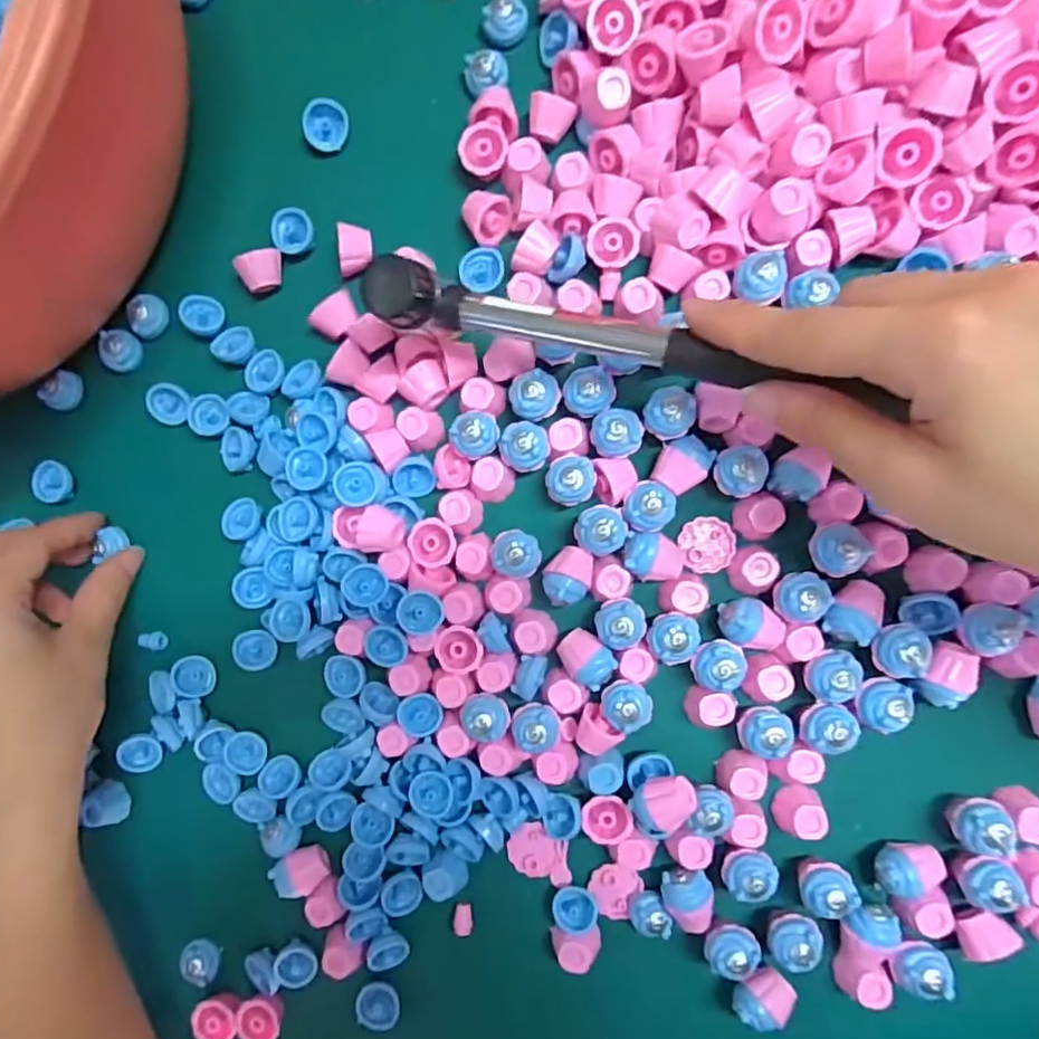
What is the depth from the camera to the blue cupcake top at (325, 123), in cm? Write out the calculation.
Opposite edges: (325, 97), (325, 156)
Physical size across the view: about 2.6 cm
Size in pixels = 156 - 97 = 59 px
Focal length: about 650 px
Depth = focal length * physical size / size in pixels = 650 * 2.6 / 59 = 28.6 cm
